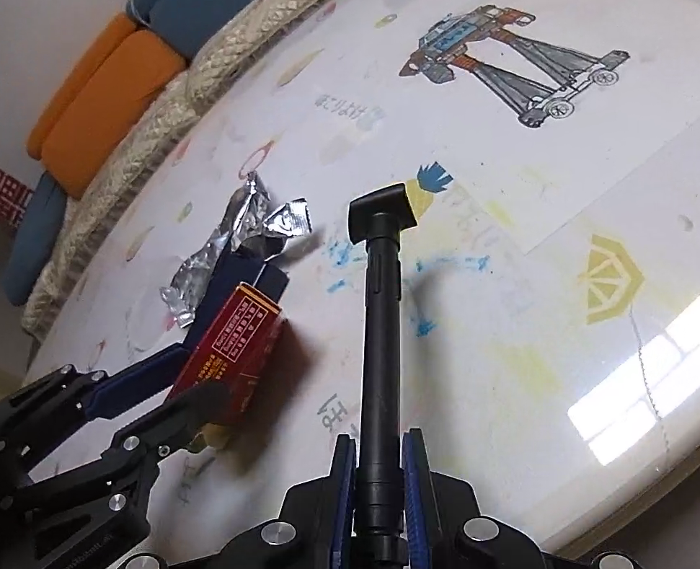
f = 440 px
Need depth of the black rod near (380, 316) from the camera. Answer in meters. No need to be exact.
Answer:
0.14
is the surface at (235, 394) nearer to camera compared to the surface at (396, 6)
Answer:
yes
Which is nearest the camera out of the surface at (182, 393) and the surface at (76, 441)?
Answer:
surface at (182, 393)
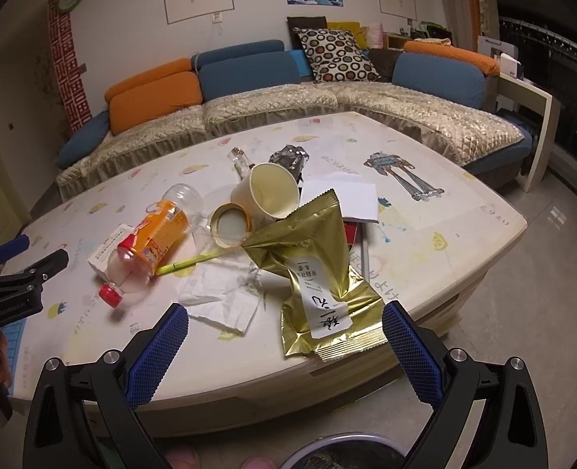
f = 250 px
Need depth of the gold foil bag near (317, 273) from the camera. Answer in meters. No need to be exact.
Answer:
0.23
is the surface at (454, 203) nearer to camera compared to the surface at (356, 219)
Answer:
no
Which is nearest the camera out of the surface at (343, 408) and the slim yellow-green pen near (198, 259)?
Answer:
slim yellow-green pen near (198, 259)
